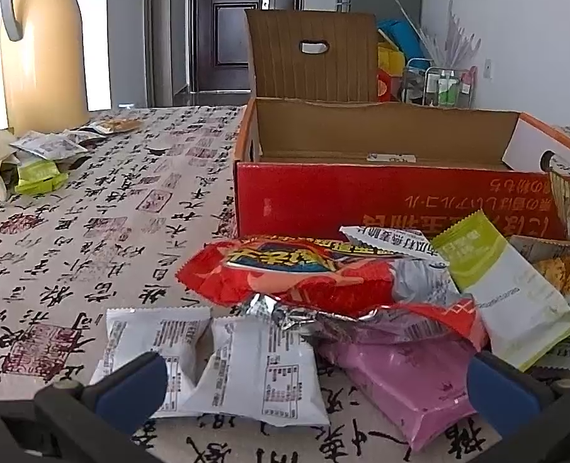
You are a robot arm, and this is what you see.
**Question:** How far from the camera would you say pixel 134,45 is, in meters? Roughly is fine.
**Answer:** approximately 3.04 meters

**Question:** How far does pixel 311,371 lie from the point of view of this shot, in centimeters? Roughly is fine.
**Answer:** approximately 20 centimeters

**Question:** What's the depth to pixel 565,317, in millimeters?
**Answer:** approximately 183 millimeters

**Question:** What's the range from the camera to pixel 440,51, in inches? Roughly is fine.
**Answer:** approximately 99 inches

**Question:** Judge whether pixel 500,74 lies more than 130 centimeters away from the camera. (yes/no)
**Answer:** yes

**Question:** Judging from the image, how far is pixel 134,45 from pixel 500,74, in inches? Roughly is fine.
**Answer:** approximately 96 inches

